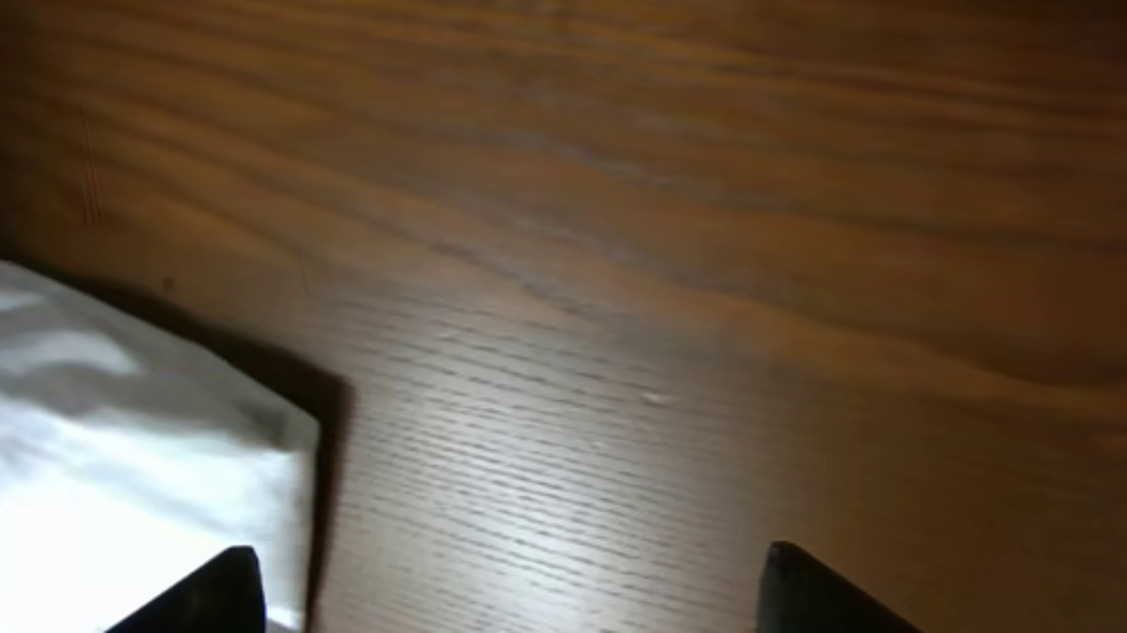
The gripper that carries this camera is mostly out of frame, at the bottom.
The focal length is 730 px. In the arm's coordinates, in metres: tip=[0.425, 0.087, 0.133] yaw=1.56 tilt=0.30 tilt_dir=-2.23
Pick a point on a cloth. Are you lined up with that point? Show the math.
Cloth: at (43, 454)
Spot straight below the gripper: (620, 341)
Error right in the image ~ -0.204 m
Error up in the image ~ -0.050 m
Image right, in the arm's axes = (cos(yaw), sin(yaw)) = (cos(1.56), sin(1.56)) = (0.011, 1.000)
Image up, in the arm's axes = (-sin(yaw), cos(yaw)) = (-1.000, 0.011)
Move = error right * image right + error up * image up = -0.204 * (0.011, 1.000) + (-0.050) * (-1.000, 0.011) = (0.048, -0.205) m
New position = tip + move = (0.425, 0.087) + (0.048, -0.205) = (0.473, -0.118) m
Distance to move = sqrt(0.048**2 + (-0.205)**2) = 0.211 m
Lined up (within 0.02 m)? 0.211 >= 0.02, so no
